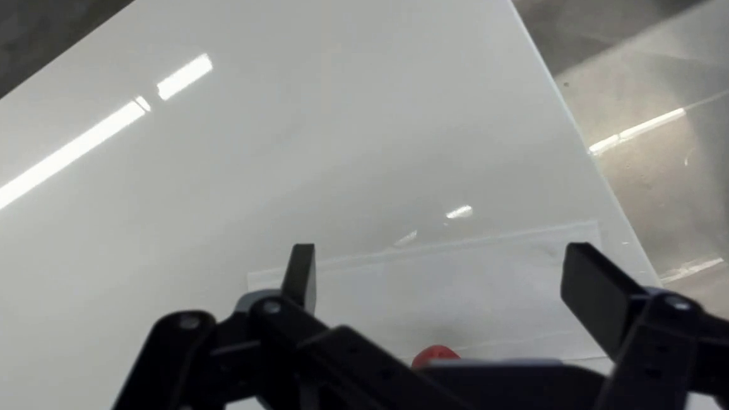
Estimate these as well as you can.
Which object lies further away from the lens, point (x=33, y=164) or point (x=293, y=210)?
Point (x=33, y=164), I'd say.
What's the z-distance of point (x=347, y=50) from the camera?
About 31.0 centimetres.
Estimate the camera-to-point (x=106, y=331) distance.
It's about 37.1 centimetres away.
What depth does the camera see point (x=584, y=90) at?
Roughly 42.7 centimetres.
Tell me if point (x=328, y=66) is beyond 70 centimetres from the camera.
No
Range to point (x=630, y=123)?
The camera is 42.1 centimetres from point (x=630, y=123).
